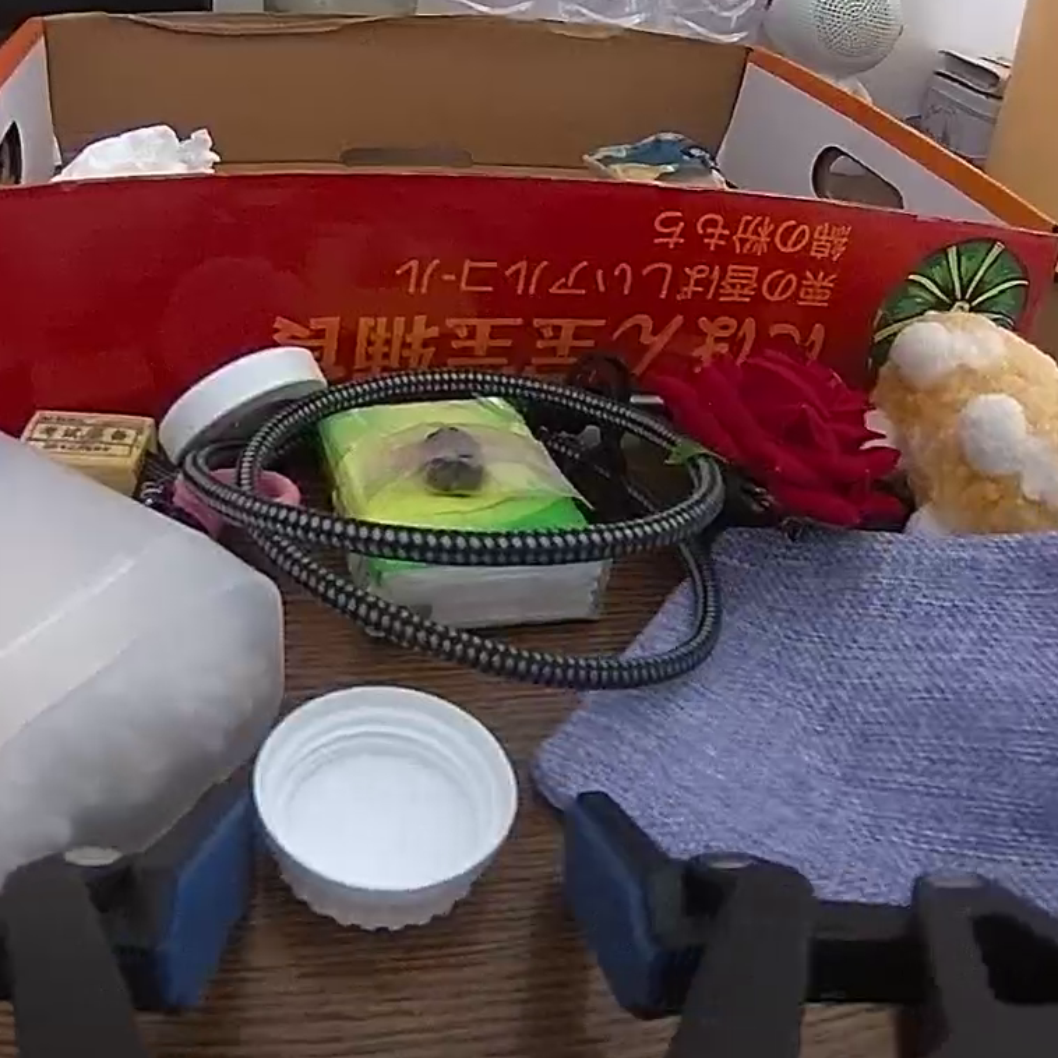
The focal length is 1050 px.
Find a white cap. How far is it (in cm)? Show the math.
Location: (384, 808)
Opposite edges: (302, 901), (452, 703)
Size in the image = √((452 − 302)² + (901 − 703)²) = 248 px
Physical size ≈ 3.9 cm
Depth = focal length × physical size ÷ size in the image = 1050 × 3.9 ÷ 248 = 16.5 cm
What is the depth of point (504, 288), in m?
0.251
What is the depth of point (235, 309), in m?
0.245
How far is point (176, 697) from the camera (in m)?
0.161
